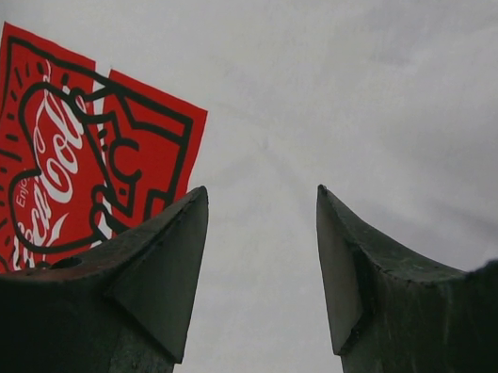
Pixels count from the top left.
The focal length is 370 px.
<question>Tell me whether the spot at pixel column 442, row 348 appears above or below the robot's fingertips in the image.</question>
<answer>Below</answer>
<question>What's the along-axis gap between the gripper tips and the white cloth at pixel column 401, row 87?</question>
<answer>Roughly 0.083 m</answer>
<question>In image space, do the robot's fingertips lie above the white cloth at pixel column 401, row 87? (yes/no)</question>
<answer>No</answer>
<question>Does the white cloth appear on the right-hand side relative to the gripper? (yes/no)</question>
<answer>Yes</answer>
